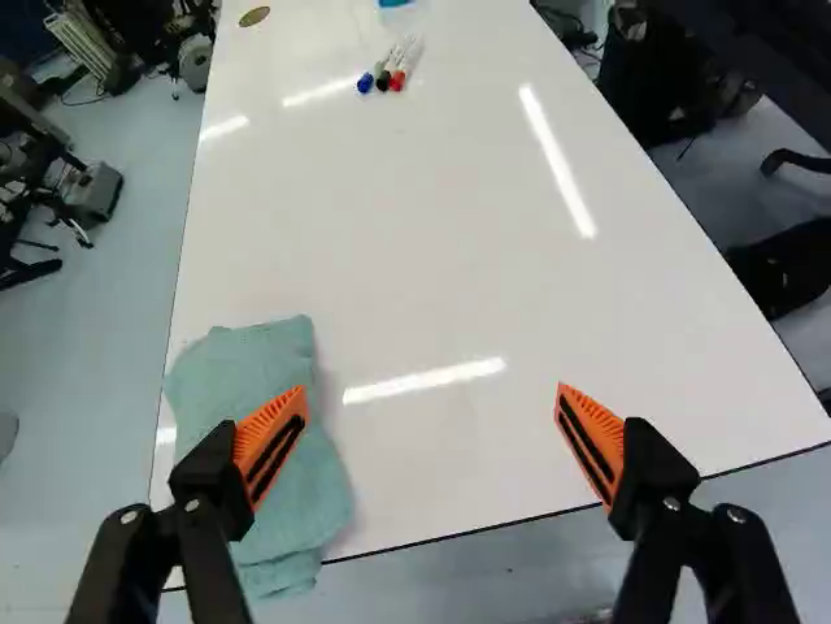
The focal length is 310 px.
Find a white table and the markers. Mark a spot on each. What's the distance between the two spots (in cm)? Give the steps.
White table: pixel (456, 285), depth ≈ 33.1 cm
Markers: pixel (390, 64), depth ≈ 48.2 cm
Difference in the image plane ≈ 37.6 cm
Depth difference = 48.2 − 33.1 = 15.1 cm
Distance = √(difference in the image plane² + depth difference²) = √(37.6² + 15.1²) = 40.5 cm
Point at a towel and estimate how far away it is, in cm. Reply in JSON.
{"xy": [275, 362], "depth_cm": 30.5}
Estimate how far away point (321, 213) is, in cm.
40.9
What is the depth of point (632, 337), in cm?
27.6
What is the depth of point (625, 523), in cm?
11.5
